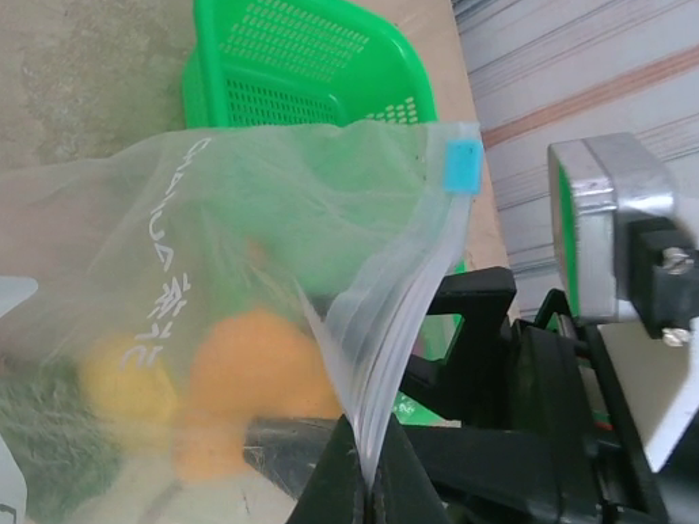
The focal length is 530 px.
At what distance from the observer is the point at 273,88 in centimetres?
51.8

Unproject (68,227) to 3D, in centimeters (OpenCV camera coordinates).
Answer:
(-18.5, -2.3, 34.9)

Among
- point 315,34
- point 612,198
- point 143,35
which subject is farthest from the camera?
point 315,34

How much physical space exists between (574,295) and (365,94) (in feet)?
1.532

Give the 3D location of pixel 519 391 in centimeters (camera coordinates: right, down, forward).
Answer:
(5.4, 4.1, 16.8)

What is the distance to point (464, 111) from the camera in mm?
787

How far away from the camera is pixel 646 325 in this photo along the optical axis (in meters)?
0.120

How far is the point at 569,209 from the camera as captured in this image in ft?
0.423

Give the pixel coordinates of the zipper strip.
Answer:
[407, 300]

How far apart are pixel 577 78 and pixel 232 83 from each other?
0.534m

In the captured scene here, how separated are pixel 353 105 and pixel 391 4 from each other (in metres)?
0.228

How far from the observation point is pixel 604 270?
127 mm

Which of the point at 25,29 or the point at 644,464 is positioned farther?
the point at 25,29

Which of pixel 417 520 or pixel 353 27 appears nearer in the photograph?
pixel 417 520

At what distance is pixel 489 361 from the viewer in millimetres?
199

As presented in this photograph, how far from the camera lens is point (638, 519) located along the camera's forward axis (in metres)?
0.116

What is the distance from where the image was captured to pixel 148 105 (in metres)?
0.424

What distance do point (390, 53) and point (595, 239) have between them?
17.70 inches
